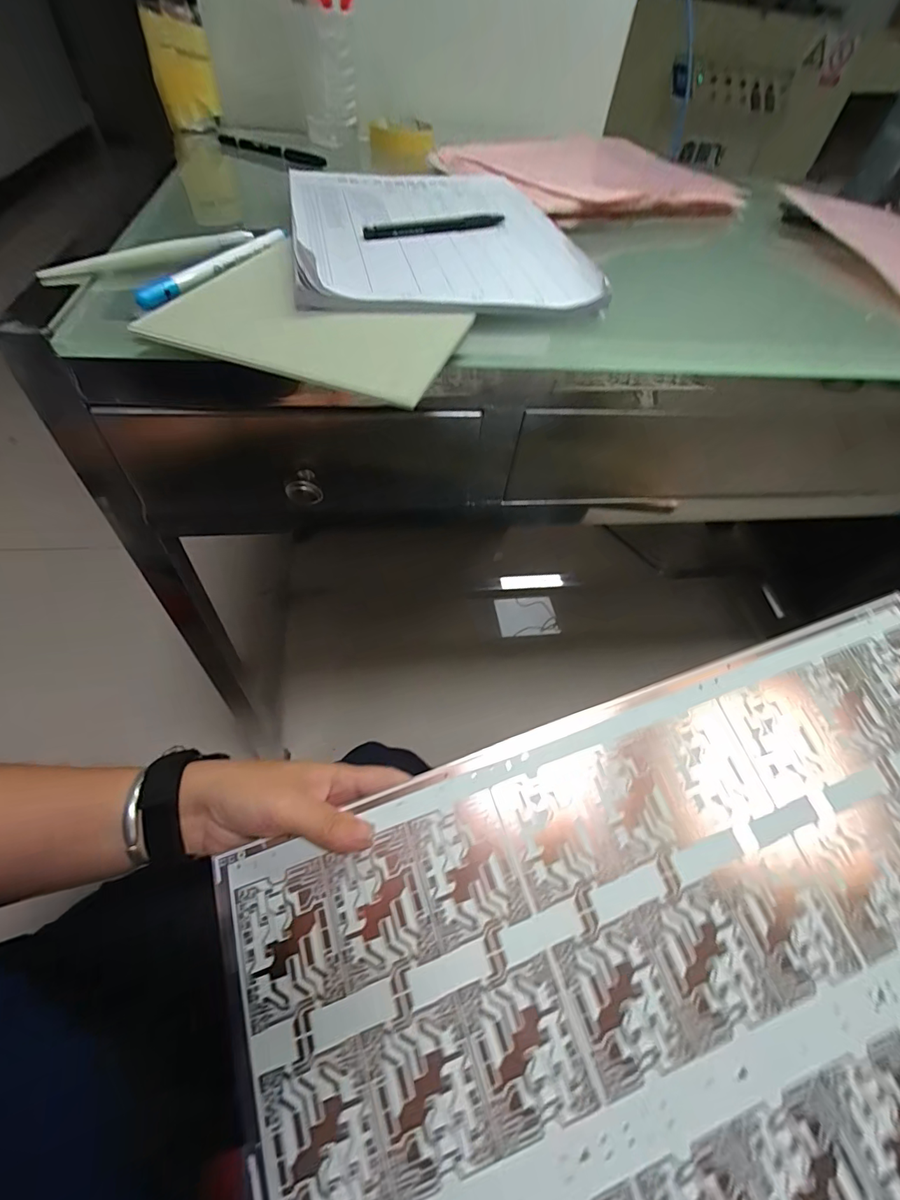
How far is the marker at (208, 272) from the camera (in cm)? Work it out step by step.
Edge pixels: (136, 305), (284, 231)
Actual size across the view ≈ 11.3 cm
Size in pixels = sqrt((284 - 136)^2 + (305 - 231)^2) = 165 px
Focal length ≈ 470 px
Distance from the camera = focal length * actual size / size in pixels = 470 * 11.3 / 165 = 32.2 cm
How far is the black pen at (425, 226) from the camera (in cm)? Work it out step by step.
Edge pixels: (363, 234), (504, 219)
Actual size across the view ≈ 11.8 cm
Size in pixels = sqrt((504 - 363)^2 + (234 - 219)^2) = 142 px
Distance from the camera = focal length * actual size / size in pixels = 470 * 11.8 / 142 = 39.1 cm
